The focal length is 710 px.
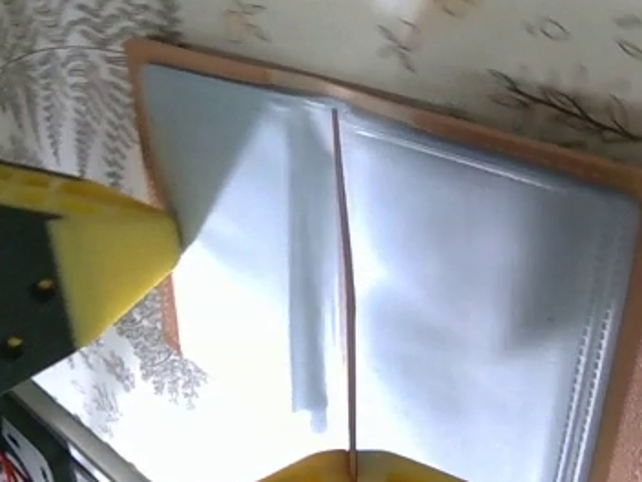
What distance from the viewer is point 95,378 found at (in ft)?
1.05

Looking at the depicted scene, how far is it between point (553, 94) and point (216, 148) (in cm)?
9.5

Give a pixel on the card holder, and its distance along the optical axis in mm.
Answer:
(484, 309), 141 mm

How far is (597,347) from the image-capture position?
0.411 ft

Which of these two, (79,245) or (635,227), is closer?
(635,227)

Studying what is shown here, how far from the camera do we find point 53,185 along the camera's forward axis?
206 millimetres

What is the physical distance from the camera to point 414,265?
0.493 ft

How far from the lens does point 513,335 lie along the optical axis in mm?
137

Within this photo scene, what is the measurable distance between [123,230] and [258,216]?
36 mm

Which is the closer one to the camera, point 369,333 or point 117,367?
point 369,333

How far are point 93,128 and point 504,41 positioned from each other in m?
0.16

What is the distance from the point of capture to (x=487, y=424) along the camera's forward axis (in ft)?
0.49

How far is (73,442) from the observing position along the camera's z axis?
0.38 meters

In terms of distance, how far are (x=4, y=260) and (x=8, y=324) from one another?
0.02 metres

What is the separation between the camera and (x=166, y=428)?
28.5cm

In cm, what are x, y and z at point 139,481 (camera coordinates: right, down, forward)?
(-8.2, 10.8, 32.8)

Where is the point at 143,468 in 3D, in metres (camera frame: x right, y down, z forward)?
(-0.078, 0.100, 0.319)

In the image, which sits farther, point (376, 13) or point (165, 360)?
point (165, 360)
